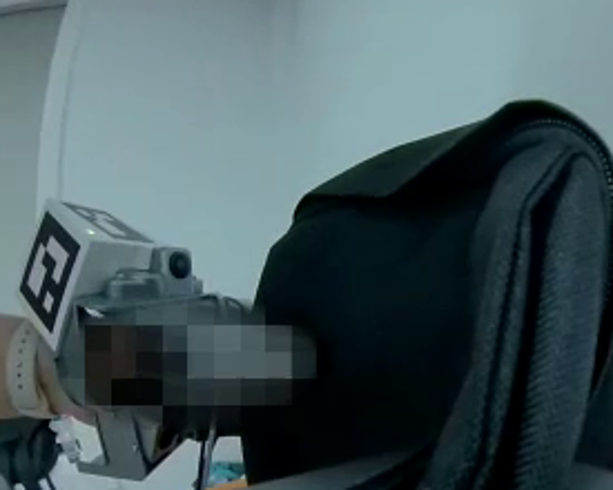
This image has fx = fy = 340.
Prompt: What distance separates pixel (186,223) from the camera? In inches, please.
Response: 54.8 in

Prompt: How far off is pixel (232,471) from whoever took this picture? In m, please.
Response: 1.298 m

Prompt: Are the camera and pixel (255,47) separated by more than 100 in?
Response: No

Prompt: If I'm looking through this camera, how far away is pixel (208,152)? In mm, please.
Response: 1420 mm

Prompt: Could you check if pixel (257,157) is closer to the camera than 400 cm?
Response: Yes

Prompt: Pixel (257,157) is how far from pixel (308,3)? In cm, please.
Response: 61.9 cm

